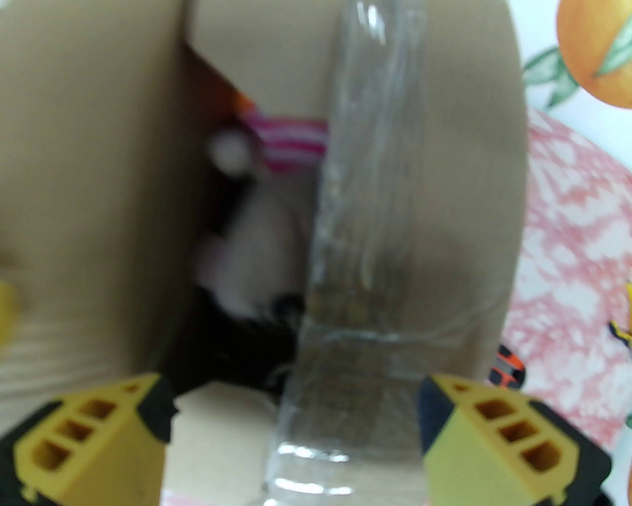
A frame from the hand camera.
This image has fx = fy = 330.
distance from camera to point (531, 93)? 361 mm
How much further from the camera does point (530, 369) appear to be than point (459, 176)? 194 mm
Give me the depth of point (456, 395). 72 mm
